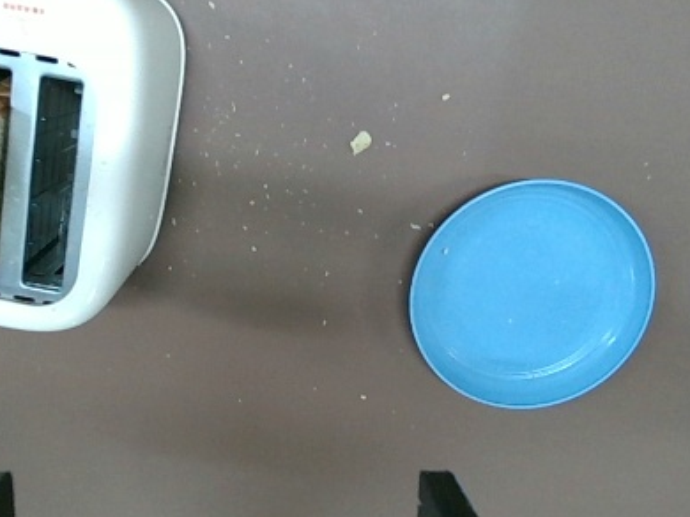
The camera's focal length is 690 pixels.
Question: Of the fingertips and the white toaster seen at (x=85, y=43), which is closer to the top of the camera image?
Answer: The white toaster seen at (x=85, y=43) is closer to the top edge than the fingertips.

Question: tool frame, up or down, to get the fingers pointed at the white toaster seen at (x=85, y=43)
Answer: Move up.

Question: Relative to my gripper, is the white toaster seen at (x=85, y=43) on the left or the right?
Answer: Left for the white toaster seen at (x=85, y=43).

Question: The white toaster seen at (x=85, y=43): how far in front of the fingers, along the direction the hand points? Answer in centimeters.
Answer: 22.7 centimeters from the fingertips.

